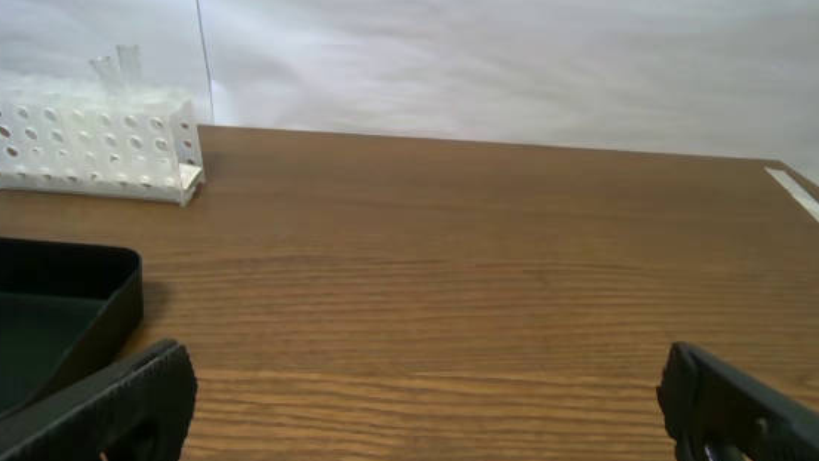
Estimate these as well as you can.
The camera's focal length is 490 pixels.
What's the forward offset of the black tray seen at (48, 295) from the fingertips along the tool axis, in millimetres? 193 mm
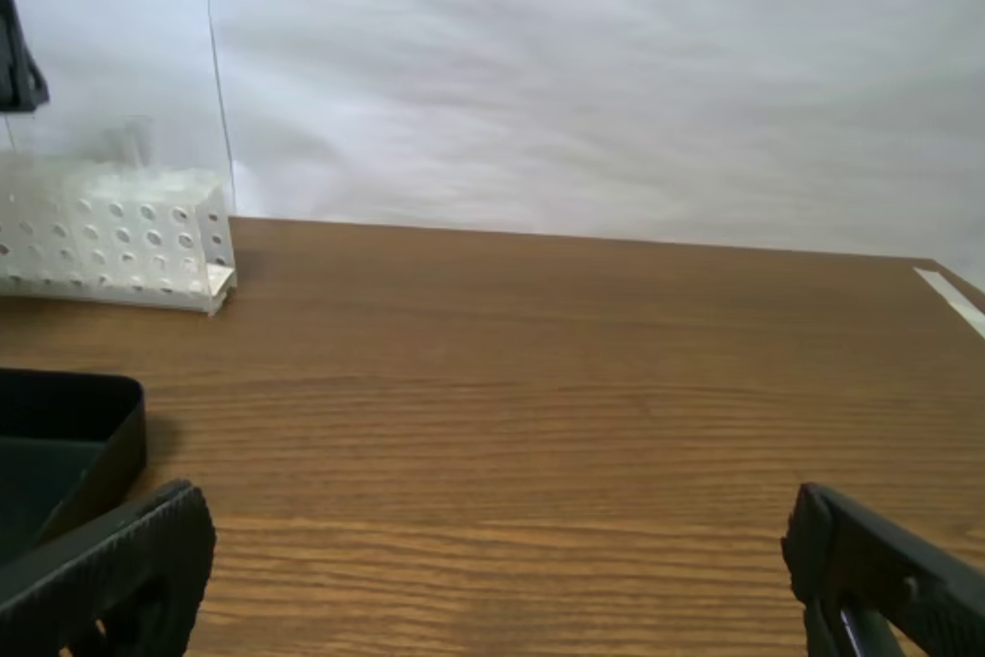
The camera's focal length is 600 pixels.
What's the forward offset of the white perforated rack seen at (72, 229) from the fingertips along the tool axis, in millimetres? 321 mm
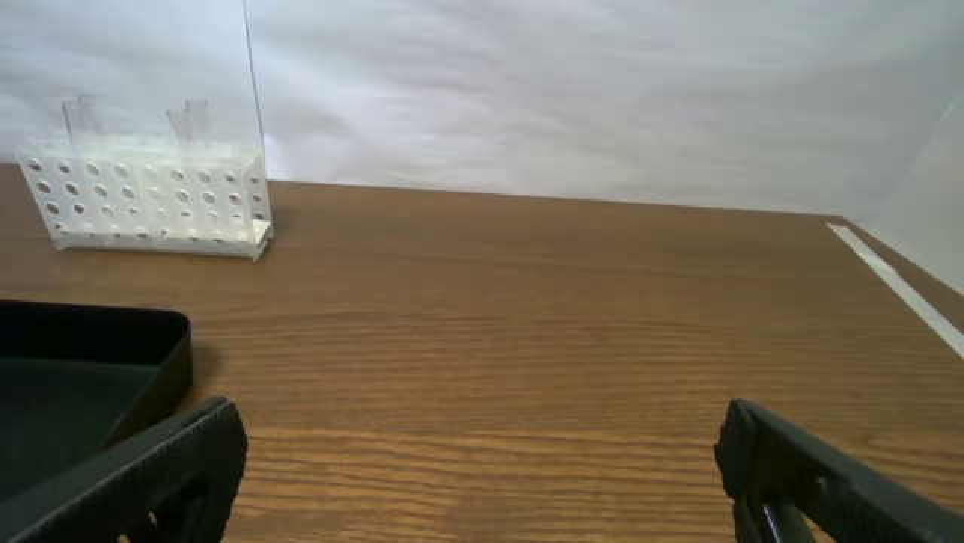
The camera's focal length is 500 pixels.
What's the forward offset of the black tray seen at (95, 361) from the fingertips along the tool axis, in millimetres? 191 mm
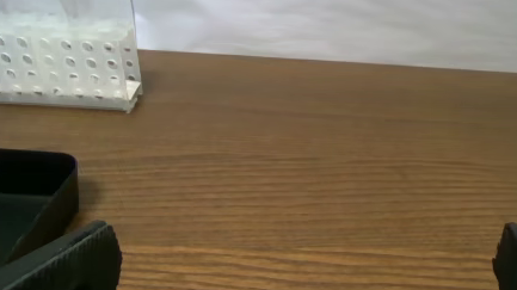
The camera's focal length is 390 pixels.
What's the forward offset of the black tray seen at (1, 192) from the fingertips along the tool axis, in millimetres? 191 mm
